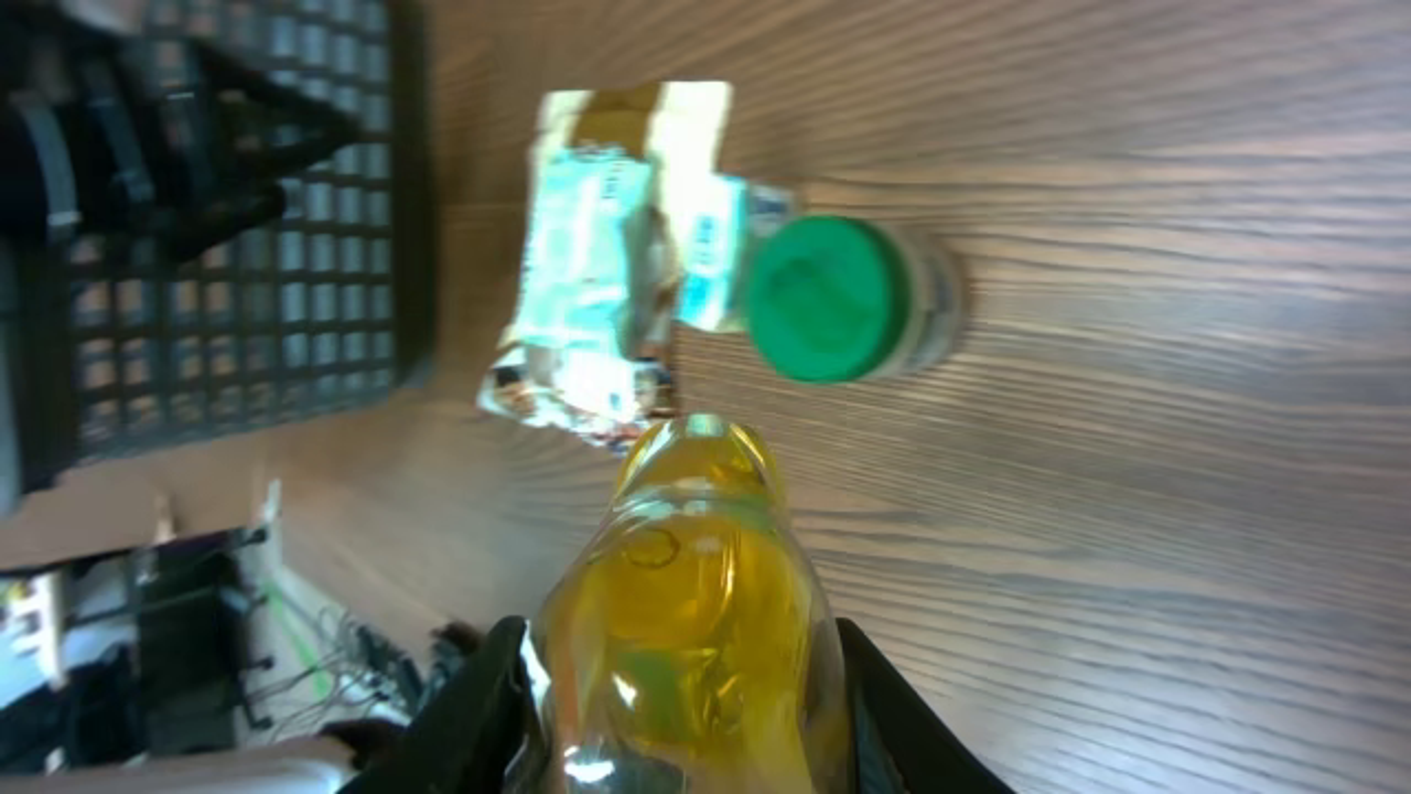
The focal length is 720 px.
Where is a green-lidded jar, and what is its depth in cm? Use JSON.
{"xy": [854, 298], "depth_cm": 26.6}
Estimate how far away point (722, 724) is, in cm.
7.1
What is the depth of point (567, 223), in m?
0.42
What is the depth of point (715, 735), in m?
0.07
